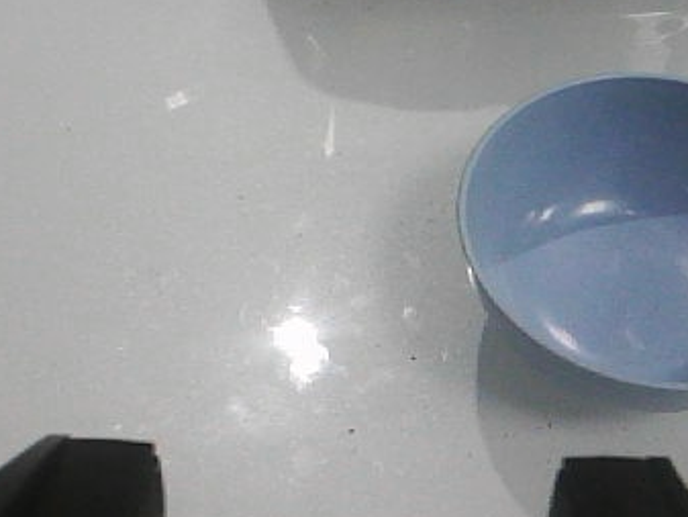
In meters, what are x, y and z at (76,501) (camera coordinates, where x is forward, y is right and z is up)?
(0.103, -0.027, -0.025)

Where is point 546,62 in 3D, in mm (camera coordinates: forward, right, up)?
(468, 94, 91)

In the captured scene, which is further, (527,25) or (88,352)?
(527,25)

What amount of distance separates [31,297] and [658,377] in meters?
0.24

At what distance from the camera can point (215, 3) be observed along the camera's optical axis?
498 mm

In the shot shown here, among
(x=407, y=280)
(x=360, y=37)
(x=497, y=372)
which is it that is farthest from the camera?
(x=360, y=37)

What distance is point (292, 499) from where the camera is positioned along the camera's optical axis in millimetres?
348

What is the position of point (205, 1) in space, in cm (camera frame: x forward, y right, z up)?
(49.9, -6.8, 12.6)

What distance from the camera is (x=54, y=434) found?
36.1 cm

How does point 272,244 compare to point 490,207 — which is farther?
point 272,244

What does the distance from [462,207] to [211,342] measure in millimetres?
113

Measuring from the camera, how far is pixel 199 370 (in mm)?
379

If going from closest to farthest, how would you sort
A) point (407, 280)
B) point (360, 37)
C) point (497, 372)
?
point (497, 372) → point (407, 280) → point (360, 37)

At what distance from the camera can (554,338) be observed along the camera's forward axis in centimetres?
37.7

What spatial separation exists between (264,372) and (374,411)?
4.5 centimetres

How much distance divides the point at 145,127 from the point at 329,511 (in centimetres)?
20.0

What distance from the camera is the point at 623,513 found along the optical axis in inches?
3.93

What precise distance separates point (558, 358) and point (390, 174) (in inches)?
5.45

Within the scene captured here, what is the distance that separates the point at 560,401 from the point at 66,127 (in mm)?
248

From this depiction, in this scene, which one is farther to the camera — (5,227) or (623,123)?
(5,227)

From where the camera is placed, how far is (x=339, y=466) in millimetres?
354

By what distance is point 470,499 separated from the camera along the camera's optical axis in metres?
0.35

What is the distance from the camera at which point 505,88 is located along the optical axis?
1.506 ft
